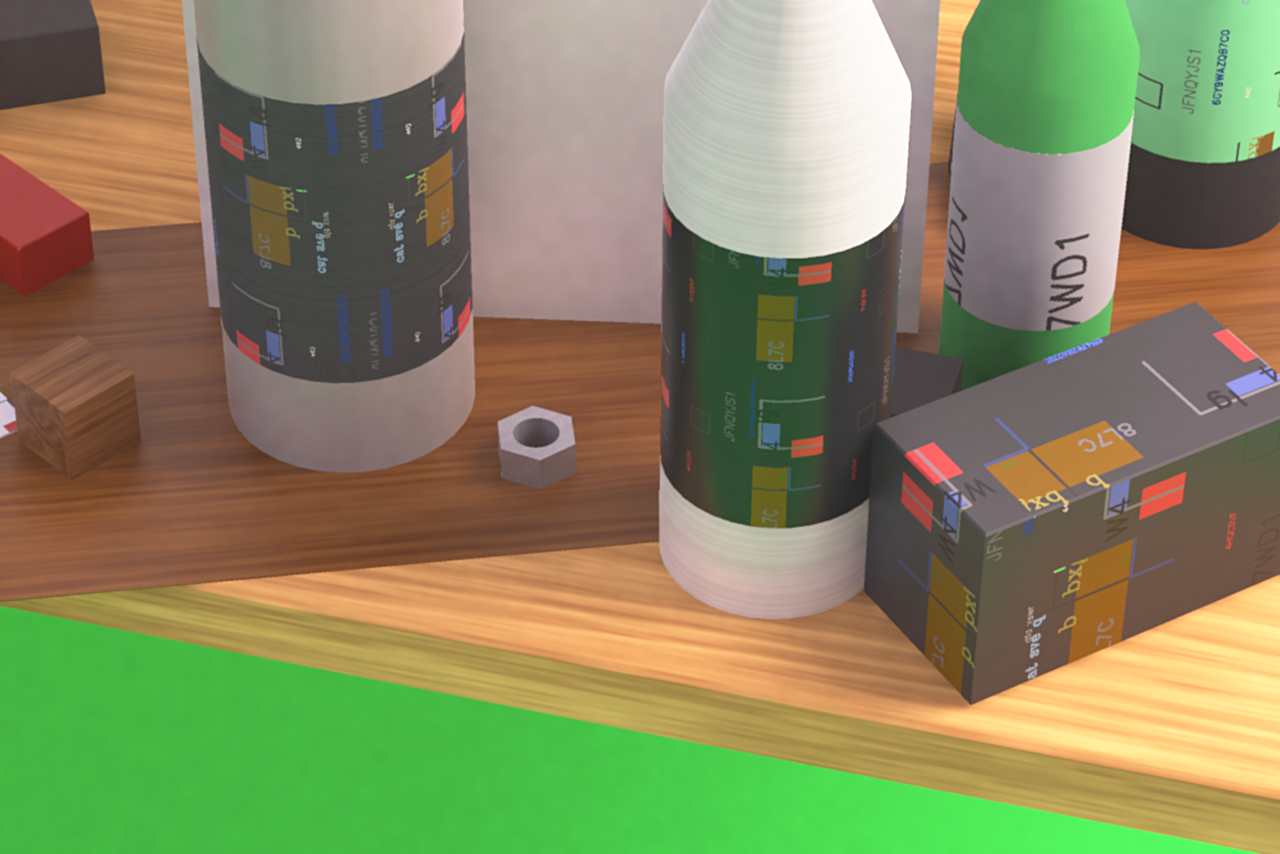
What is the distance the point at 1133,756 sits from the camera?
1.165 meters

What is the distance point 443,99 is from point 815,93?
15.8cm

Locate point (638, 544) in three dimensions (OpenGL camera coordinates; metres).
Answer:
(-0.001, -0.040, -1.242)

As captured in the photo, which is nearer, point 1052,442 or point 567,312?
point 1052,442

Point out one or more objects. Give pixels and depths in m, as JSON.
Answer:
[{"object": "block", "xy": [75, 407], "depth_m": 1.249}]

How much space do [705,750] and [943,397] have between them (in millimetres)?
817

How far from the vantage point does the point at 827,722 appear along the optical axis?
3.890 ft

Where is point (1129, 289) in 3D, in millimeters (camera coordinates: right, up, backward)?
(181, 51, -1352)

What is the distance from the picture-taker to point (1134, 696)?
118.6 centimetres

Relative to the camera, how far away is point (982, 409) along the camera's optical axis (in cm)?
118.1

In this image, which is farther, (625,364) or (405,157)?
(625,364)

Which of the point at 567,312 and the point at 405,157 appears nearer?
the point at 405,157

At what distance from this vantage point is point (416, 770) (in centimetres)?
202.4

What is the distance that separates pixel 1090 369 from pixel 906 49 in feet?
0.447

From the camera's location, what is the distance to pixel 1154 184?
4.457 ft

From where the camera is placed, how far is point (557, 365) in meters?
1.316

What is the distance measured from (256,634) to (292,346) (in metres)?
0.098

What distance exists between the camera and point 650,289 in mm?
1325
